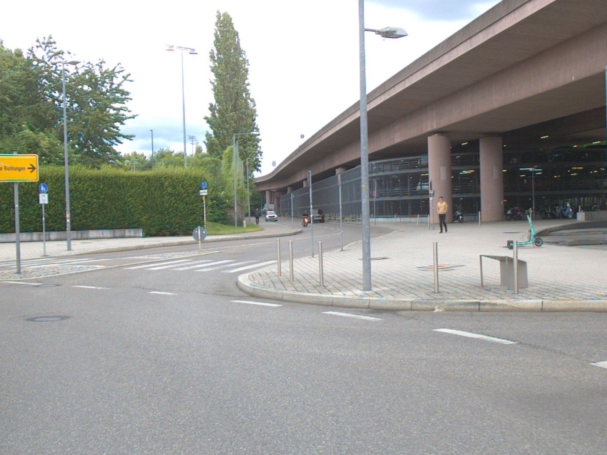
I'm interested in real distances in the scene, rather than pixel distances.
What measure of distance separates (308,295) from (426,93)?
47.5m

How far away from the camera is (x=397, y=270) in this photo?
18.9 meters

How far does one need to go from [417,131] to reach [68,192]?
40743mm

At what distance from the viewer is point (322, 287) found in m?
15.5

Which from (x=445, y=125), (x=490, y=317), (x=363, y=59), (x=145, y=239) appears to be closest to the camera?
(x=490, y=317)

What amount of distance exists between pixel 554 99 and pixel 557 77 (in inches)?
170

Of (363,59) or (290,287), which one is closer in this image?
(363,59)

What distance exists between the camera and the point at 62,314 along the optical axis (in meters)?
13.7

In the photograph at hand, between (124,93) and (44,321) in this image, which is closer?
(44,321)

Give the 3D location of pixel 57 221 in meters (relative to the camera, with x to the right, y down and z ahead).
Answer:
(-13.91, -0.30, 42.60)

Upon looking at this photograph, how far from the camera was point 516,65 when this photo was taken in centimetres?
4711

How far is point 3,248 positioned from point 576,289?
1237 inches

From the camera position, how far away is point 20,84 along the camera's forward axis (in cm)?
4805

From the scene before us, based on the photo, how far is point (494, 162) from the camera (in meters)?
65.1

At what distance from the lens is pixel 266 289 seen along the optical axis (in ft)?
52.2

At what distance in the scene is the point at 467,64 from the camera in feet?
158

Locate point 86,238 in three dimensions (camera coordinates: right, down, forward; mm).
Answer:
(-12453, 594, 43163)

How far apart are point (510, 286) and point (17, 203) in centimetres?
3380

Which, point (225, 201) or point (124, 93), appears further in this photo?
point (225, 201)

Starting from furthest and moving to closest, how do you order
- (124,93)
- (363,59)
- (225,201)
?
(225,201) → (124,93) → (363,59)

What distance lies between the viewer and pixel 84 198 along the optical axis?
43154 mm

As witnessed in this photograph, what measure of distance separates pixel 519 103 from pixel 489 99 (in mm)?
4073

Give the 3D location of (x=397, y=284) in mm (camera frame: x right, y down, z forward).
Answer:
(1971, 1129, 15482)
